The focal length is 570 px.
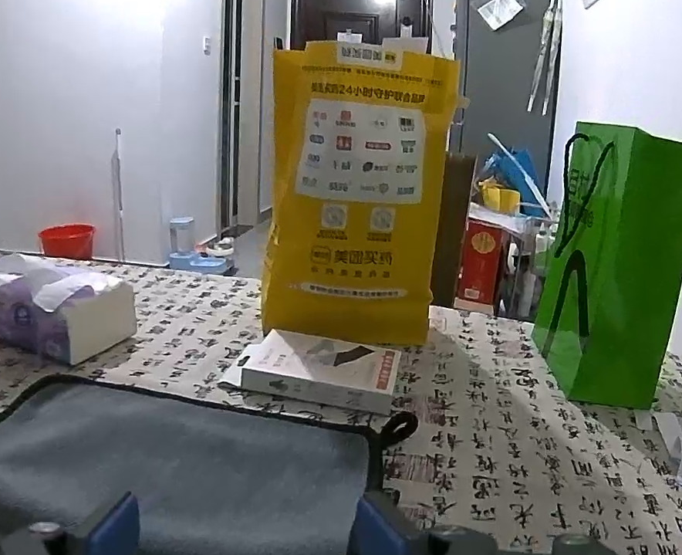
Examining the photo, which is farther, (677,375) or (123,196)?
(123,196)

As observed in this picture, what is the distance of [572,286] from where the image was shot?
1.916ft

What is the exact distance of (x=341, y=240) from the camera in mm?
559

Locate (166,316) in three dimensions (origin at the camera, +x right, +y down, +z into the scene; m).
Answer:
(-0.203, 0.044, 0.647)

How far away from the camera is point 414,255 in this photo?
581 millimetres

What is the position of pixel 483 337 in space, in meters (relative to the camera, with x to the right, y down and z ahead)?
(0.171, 0.068, 0.672)

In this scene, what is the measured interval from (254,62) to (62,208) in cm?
194.7

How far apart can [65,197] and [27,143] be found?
42.1 cm

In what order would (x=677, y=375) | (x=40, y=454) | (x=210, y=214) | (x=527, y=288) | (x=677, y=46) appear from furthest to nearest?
1. (x=210, y=214)
2. (x=527, y=288)
3. (x=677, y=46)
4. (x=677, y=375)
5. (x=40, y=454)

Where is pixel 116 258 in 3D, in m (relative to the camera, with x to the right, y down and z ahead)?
(-1.243, -0.126, 3.047)

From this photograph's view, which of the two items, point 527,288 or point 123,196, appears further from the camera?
point 123,196

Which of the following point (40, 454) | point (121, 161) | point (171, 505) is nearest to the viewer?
point (171, 505)

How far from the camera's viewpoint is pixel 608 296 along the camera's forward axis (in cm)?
50.6

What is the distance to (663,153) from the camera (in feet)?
1.517

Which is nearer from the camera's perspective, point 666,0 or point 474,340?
point 474,340

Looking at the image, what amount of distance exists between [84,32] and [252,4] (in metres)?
1.632

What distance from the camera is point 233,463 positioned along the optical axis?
0.368 meters

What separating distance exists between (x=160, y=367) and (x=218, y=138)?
330.5 cm

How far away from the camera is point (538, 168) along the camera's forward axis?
2.970 metres

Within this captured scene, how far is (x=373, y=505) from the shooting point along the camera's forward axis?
0.368 ft

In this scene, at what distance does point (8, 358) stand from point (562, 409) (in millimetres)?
553

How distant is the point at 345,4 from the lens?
4547 mm

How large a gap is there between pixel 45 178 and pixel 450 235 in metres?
2.623
